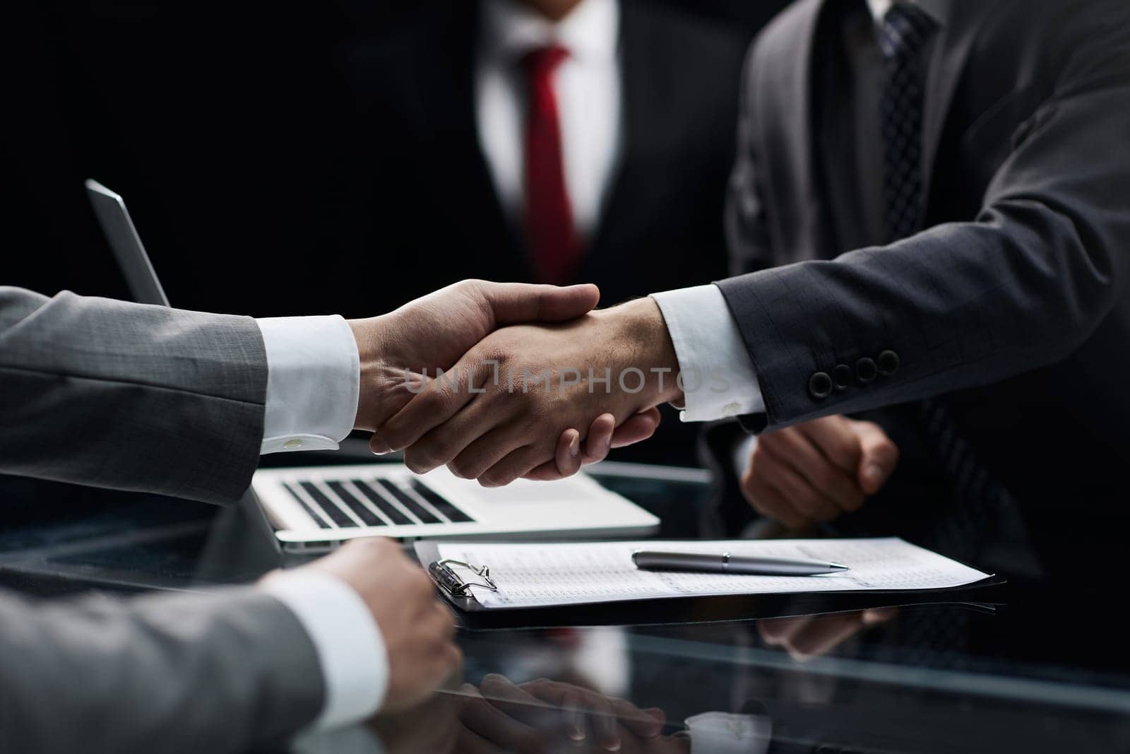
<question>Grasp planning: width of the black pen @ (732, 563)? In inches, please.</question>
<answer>0.3in</answer>
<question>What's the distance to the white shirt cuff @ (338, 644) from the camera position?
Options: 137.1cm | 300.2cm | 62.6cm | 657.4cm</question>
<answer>62.6cm</answer>
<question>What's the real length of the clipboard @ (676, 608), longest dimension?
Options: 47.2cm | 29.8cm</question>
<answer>29.8cm</answer>
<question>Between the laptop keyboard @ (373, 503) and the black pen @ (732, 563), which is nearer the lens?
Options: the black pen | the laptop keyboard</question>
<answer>the black pen</answer>
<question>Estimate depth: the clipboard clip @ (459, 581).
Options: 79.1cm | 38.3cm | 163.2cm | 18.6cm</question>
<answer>79.1cm</answer>
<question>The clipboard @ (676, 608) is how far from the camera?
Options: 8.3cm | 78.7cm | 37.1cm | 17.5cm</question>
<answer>78.7cm</answer>
